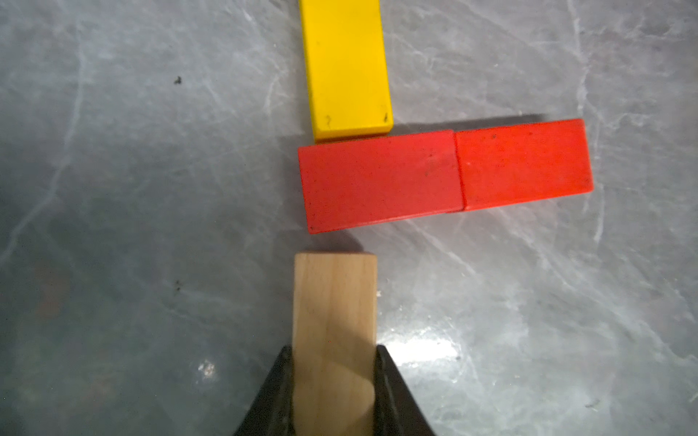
The distance from the camera to the plain wood block @ 334,321 is 7.8 cm.
The distance from the camera to the yellow block @ 345,64 is 9.0 cm.
Pointing the fingers straight at the yellow block @ 345,64 calls for a shift of 0.3 cm right and 9.5 cm up.
The alignment correction needed for the plain wood block @ 334,321 in the gripper's own frame is 0.1 cm left and 2.6 cm up.
